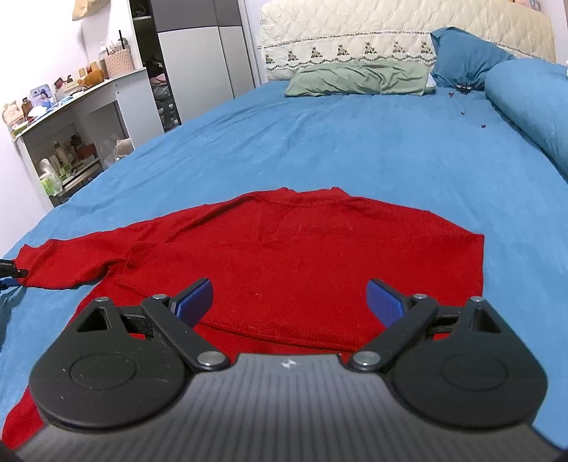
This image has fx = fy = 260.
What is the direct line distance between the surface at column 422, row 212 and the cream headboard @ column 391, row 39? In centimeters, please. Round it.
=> 128
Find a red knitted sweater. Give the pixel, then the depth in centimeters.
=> column 302, row 256, 28 cm
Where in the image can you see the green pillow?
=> column 359, row 78
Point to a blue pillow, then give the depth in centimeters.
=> column 465, row 57, 84 cm
